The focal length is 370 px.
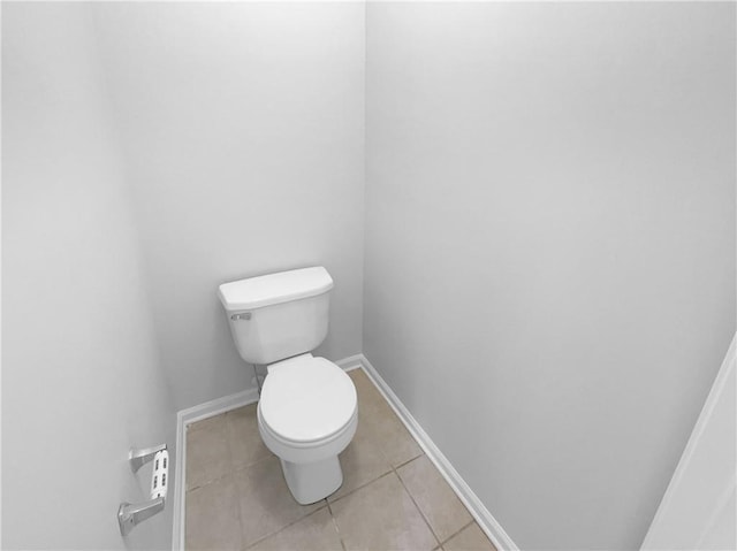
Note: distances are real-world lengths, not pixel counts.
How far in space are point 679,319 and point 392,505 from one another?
3.91ft

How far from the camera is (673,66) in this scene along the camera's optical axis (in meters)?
0.62

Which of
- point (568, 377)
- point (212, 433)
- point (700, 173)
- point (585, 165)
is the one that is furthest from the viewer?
point (212, 433)

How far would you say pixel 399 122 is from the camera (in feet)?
4.35

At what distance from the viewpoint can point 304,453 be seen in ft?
3.88

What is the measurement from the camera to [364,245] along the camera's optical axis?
1777 millimetres

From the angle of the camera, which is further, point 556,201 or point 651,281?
point 556,201

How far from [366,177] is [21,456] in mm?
1423

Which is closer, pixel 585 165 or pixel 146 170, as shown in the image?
pixel 585 165

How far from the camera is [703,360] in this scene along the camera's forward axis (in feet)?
2.17

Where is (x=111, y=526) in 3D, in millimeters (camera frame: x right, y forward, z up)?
(-470, 668, -458)

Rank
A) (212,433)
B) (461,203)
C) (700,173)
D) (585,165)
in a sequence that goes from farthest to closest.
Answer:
(212,433) → (461,203) → (585,165) → (700,173)

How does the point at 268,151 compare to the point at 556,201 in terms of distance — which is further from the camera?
the point at 268,151

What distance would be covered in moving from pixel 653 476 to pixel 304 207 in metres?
1.38

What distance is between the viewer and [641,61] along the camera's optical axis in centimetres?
66

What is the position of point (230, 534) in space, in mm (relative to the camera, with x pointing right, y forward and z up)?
(-492, 1309, -926)

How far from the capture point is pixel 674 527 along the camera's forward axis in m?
0.67

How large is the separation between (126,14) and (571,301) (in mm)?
1463

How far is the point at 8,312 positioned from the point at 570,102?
101 centimetres

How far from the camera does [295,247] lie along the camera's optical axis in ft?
5.31

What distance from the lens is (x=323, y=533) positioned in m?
1.32

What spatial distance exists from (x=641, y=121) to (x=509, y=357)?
670 mm

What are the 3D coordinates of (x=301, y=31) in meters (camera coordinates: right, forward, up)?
(-0.24, 1.29, 0.86)
